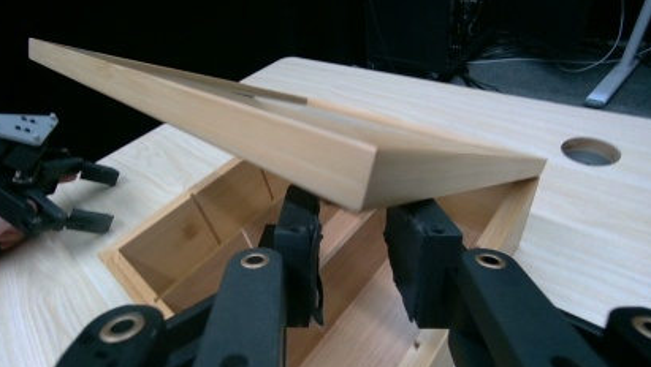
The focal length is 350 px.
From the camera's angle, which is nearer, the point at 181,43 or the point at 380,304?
the point at 380,304

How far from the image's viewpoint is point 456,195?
0.284 m

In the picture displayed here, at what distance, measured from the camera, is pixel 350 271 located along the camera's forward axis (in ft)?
0.801

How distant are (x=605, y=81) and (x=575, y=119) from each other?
1373 mm

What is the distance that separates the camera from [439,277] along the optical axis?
7.5 cm

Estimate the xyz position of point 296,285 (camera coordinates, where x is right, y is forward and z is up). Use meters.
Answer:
(-0.006, 0.076, -0.023)

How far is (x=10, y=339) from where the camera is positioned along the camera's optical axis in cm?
30.1

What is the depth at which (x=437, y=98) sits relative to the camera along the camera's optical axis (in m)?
0.476

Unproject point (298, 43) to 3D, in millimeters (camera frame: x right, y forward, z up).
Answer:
(-123, 1574, 642)

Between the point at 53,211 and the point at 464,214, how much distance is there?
0.398m

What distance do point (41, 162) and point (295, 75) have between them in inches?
15.58

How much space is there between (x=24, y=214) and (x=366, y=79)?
46.8 cm

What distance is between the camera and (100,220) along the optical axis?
0.368 metres

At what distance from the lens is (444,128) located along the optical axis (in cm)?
42.1

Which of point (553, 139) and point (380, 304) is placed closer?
point (380, 304)

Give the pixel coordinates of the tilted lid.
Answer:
(306, 143)

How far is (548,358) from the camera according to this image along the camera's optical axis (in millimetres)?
47

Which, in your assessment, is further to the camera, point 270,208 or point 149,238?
point 270,208
